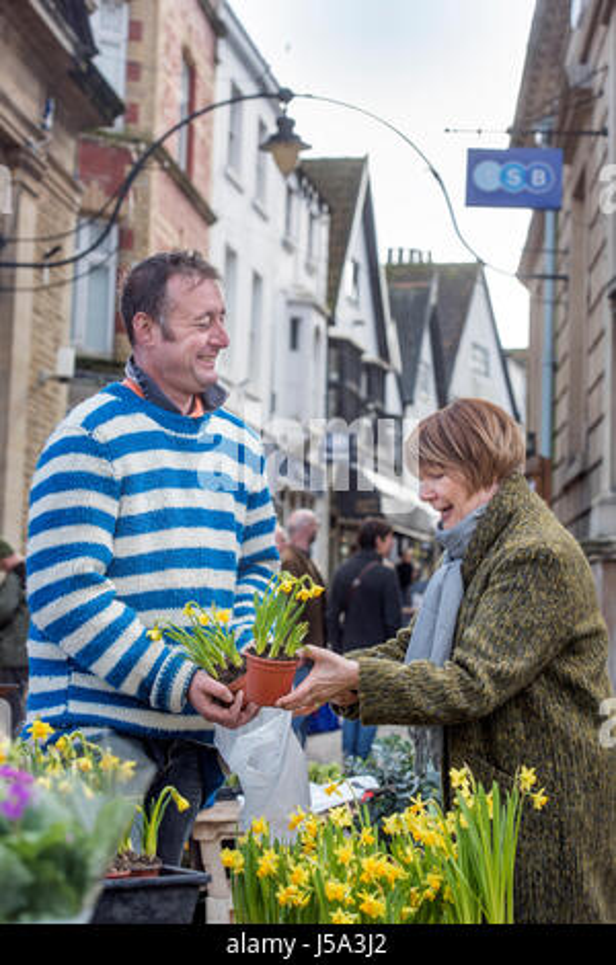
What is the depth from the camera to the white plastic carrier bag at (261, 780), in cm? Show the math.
Edge pixels: (250, 721), (287, 840)
Actual size across the view ≈ 26.5 cm
Size in pixels = sqrt((287 - 250)^2 + (840 - 721)^2) = 125 px
Focal length ≈ 1480 px
Depth = focal length * actual size / size in pixels = 1480 * 26.5 / 125 = 313.8 cm
